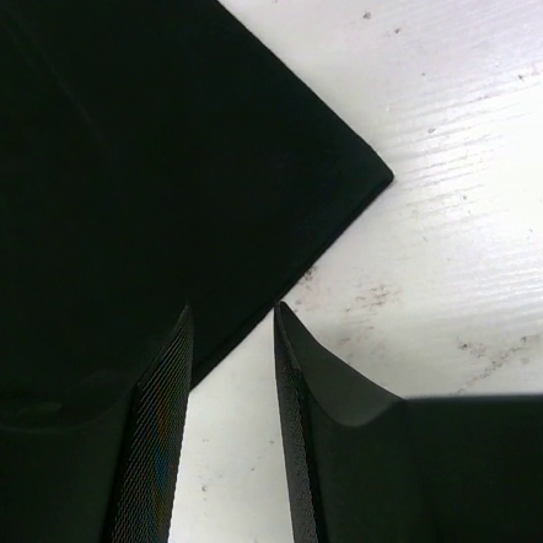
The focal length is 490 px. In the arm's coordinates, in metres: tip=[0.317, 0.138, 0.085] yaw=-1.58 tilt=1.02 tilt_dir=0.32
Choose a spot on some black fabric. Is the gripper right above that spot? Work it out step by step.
Black fabric: at (86, 149)
Going straight down, the gripper lands at: (310, 305)
Error right in the picture ≈ -0.125 m
Error up in the picture ≈ 0.085 m
Picture right, in the arm's axes = (cos(yaw), sin(yaw)) = (cos(-1.58), sin(-1.58)) = (-0.009, -1.000)
Picture up, in the arm's axes = (-sin(yaw), cos(yaw)) = (1.000, -0.009)
Move = error right × picture right + error up × picture up = -0.125 × (-0.009, -1.000) + 0.085 × (1.000, -0.009) = (0.086, 0.124) m
Target = tip + move = (0.317, 0.138) + (0.086, 0.124) = (0.403, 0.262) m
Distance to move = √(0.086² + 0.124²) = 0.151 m
Lined up (within 0.02 m)? 0.151 ≥ 0.02, so no
